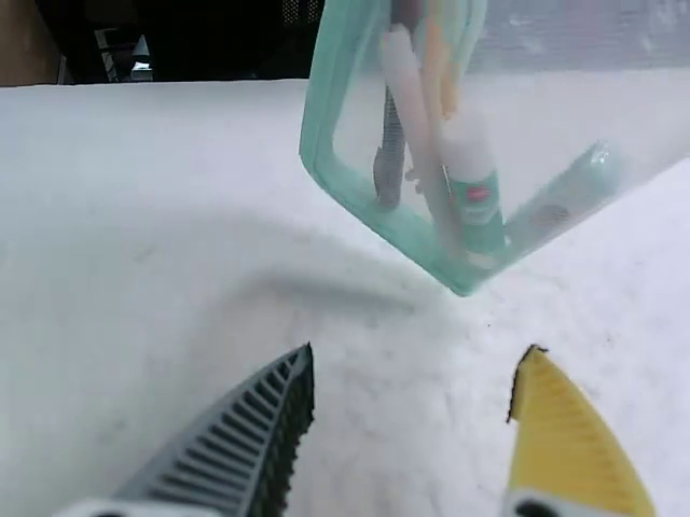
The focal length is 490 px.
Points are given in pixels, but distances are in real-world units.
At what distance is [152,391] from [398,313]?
140mm

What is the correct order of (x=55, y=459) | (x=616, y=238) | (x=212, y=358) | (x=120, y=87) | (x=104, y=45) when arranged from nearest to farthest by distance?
(x=55, y=459) < (x=212, y=358) < (x=616, y=238) < (x=120, y=87) < (x=104, y=45)

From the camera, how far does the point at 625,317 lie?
1.004 feet

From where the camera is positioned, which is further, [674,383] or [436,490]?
[674,383]

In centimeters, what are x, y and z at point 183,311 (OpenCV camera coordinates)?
(-9.2, 3.0, 27.7)

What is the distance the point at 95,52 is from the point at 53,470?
140.8 centimetres

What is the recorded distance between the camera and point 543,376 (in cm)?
11.8

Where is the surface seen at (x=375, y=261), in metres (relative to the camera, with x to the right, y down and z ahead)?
(0.019, 0.002, 0.315)

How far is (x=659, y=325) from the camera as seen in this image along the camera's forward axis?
0.30 metres

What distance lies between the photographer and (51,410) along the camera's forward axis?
234 mm

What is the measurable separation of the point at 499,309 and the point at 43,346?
0.26 meters

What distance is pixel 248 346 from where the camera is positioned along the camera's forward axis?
26.6 cm

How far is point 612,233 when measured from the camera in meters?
0.35

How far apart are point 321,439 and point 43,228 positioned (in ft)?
0.72

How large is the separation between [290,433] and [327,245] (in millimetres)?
221

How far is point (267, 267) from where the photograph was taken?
11.97 inches

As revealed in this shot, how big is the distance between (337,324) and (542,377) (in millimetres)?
171

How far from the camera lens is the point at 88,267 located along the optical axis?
0.29m

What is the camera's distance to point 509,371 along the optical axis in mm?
271

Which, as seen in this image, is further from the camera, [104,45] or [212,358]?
[104,45]

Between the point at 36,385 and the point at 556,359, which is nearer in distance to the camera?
the point at 36,385

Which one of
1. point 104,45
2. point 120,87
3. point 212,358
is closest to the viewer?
point 212,358

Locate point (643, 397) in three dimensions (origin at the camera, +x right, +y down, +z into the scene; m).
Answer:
(0.164, 0.077, 0.269)
